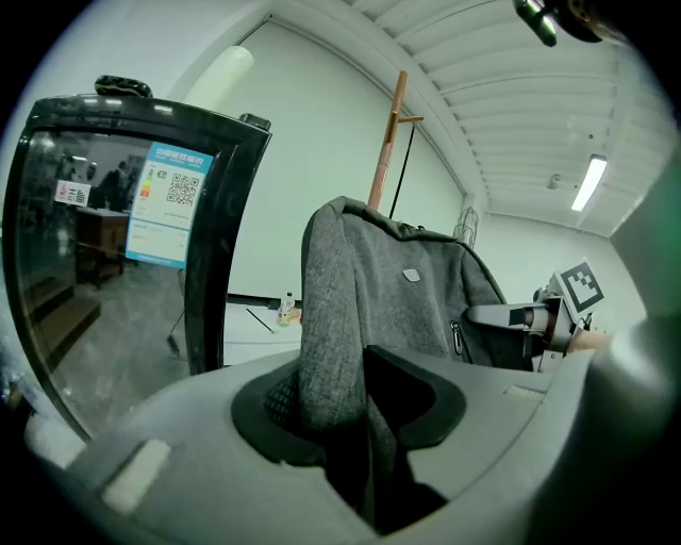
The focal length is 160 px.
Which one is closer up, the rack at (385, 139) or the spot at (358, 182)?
the rack at (385, 139)
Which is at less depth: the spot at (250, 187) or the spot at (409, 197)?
the spot at (250, 187)
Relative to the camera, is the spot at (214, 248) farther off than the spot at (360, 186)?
no
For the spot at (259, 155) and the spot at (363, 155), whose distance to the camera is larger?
the spot at (363, 155)
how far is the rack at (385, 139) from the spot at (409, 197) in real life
131.9 centimeters
